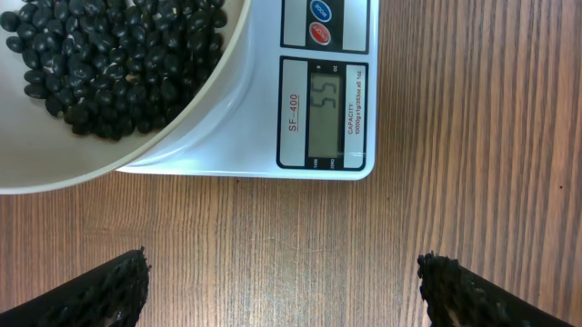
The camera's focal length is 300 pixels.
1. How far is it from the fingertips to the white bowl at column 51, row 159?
~12.0 cm
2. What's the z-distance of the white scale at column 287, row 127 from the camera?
~17.8 cm
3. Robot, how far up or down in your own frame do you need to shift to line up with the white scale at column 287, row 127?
up 1.4 cm
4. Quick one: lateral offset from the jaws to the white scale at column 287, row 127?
left 0.2 cm
